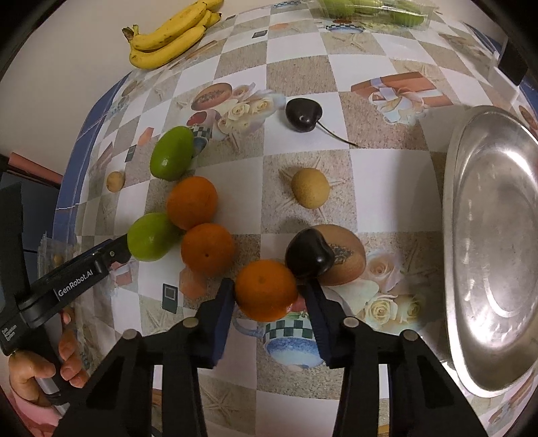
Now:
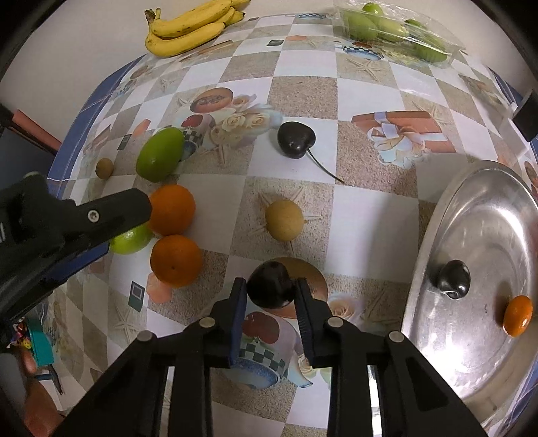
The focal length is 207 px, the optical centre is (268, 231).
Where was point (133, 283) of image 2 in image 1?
[164, 285]
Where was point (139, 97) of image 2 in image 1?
[136, 110]
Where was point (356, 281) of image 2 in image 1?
[390, 236]
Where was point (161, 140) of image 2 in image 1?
[172, 139]
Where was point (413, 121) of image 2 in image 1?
[408, 82]
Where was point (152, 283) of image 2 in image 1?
[184, 280]
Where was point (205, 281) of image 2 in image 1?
[240, 265]
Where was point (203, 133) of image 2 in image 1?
[211, 127]
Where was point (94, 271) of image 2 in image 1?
[121, 284]
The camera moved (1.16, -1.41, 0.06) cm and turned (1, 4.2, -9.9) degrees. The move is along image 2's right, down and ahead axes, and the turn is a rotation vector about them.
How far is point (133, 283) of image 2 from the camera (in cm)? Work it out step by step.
Same point in image 1: (164, 285)
Lens distortion: too large to triangulate
Estimated depth ≈ 15.9 cm
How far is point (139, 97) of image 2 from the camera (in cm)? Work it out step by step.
Same point in image 1: (136, 110)
Lens distortion: too large to triangulate
Estimated depth ≈ 23.3 cm
